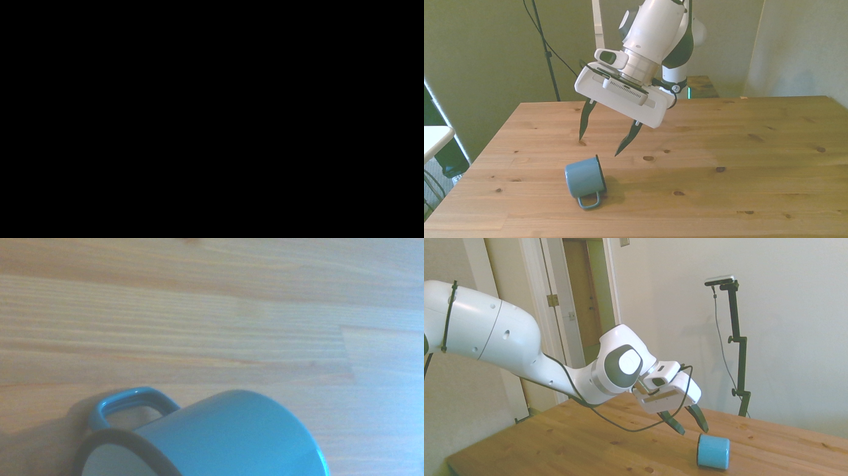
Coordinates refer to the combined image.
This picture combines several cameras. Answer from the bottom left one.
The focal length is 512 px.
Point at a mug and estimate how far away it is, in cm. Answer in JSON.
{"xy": [220, 464], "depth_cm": 19.0}
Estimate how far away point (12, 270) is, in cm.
27.0
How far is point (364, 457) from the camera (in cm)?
34.1
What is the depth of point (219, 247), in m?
0.349
